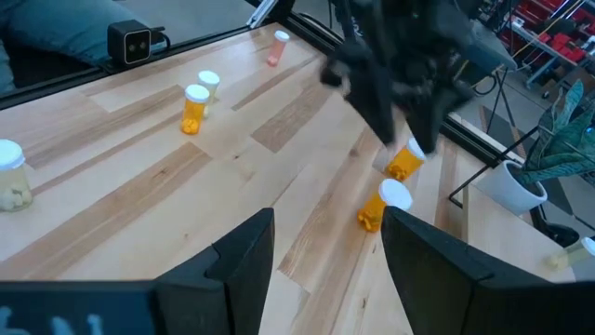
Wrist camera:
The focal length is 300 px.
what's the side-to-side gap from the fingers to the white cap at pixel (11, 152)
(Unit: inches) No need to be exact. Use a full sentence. Measured sideways from the fingers, the position of the white cap at pixel (11, 152) is 9 in to the left.
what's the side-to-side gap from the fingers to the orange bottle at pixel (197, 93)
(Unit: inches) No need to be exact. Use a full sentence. Measured sideways from the fingers, the position of the orange bottle at pixel (197, 93) is 5 in to the left.
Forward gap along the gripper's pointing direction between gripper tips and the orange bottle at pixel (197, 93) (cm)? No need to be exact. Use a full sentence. The forward offset of the orange bottle at pixel (197, 93) from the gripper's fingertips along the gripper's axis is 26 cm.
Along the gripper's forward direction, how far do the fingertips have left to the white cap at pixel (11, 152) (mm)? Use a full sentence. The gripper's remaining advance to be level with the white cap at pixel (11, 152) is 109 mm.
